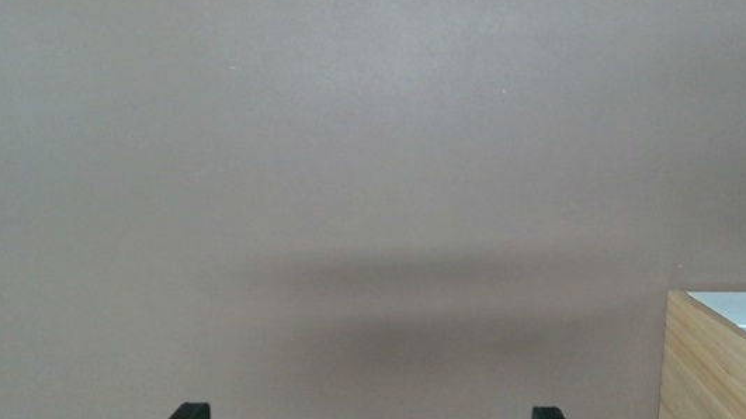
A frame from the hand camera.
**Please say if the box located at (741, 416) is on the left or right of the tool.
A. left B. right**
B

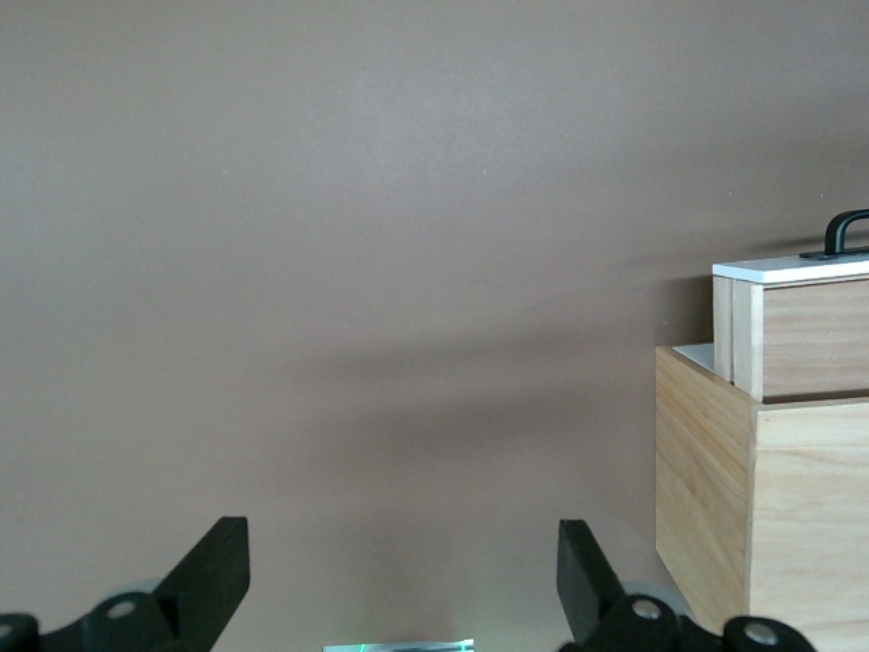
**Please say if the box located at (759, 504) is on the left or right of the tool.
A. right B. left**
A

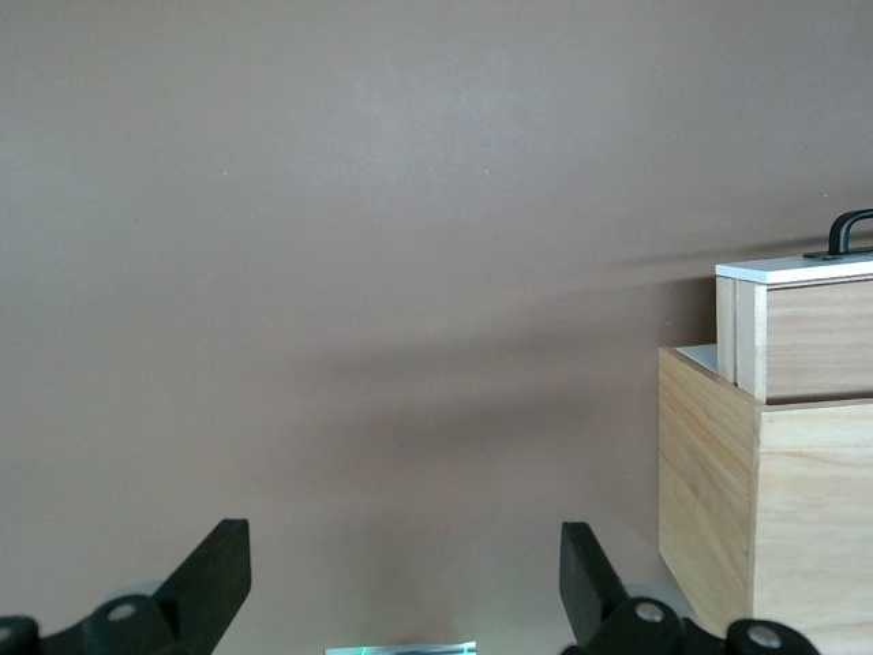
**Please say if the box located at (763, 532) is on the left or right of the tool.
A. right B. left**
A

